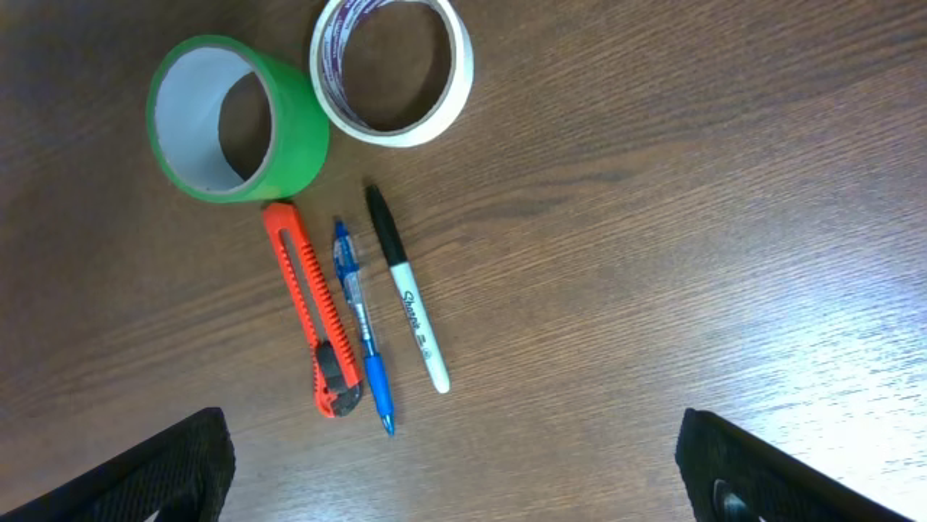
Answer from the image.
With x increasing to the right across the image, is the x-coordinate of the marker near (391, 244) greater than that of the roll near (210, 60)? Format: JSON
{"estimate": "yes"}
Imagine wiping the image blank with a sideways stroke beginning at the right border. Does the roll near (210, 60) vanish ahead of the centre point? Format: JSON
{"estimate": "no"}
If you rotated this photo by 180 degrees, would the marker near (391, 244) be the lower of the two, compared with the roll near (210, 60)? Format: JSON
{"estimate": "no"}
